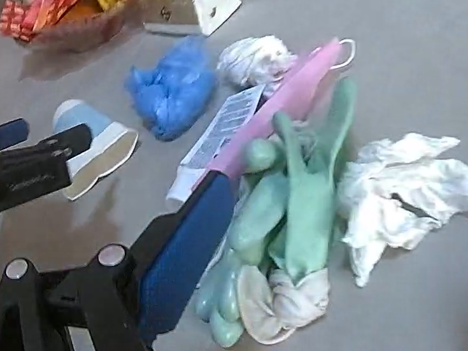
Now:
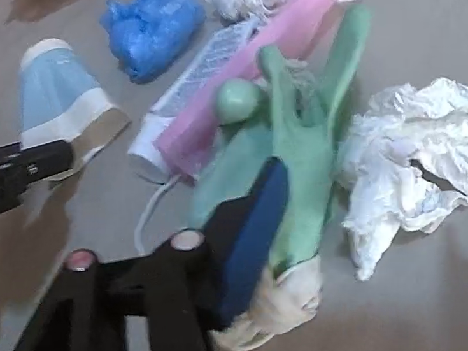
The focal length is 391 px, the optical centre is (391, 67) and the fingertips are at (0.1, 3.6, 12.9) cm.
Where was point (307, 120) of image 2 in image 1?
[313, 167]
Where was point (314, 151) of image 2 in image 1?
[320, 190]
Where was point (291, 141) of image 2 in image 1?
[302, 183]
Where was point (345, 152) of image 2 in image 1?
[342, 190]
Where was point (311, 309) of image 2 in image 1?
[322, 307]
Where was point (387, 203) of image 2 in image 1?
[376, 225]
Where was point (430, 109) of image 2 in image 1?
[404, 156]
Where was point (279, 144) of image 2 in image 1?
[294, 186]
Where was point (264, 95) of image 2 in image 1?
[280, 150]
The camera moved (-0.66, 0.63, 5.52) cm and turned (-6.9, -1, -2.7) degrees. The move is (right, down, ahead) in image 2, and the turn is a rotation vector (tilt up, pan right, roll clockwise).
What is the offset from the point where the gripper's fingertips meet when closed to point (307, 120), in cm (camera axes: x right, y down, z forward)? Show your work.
Same point in image 1: (313, 167)
Lens distortion: too large to triangulate
Depth: about 14.7 cm
Right of the camera = (x - centre x) * depth / focal length = (307 - 391) * 14.7 / 391 = -3.2 cm
Down from the camera = (y - centre y) * depth / focal length = (120 - 67) * 14.7 / 391 = 2.0 cm
Offset = (right, down, depth) - fingertips = (-3.2, 2.0, 14.7) - (0.1, 3.6, 12.9) = (-3.3, -1.6, 1.8) cm
If I closed now, would that point be between the fingertips? no
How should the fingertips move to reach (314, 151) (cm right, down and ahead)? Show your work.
Same point in image 1: (320, 190)
Lens distortion: too large to triangulate
Depth: about 14.3 cm
Right of the camera: about -2.9 cm
Down from the camera: about 3.2 cm
Offset = (right, down, depth) - fingertips = (-2.9, 3.2, 14.3) - (0.1, 3.6, 12.9) = (-3.0, -0.4, 1.4) cm
If I closed now, would that point be between the fingertips? maybe
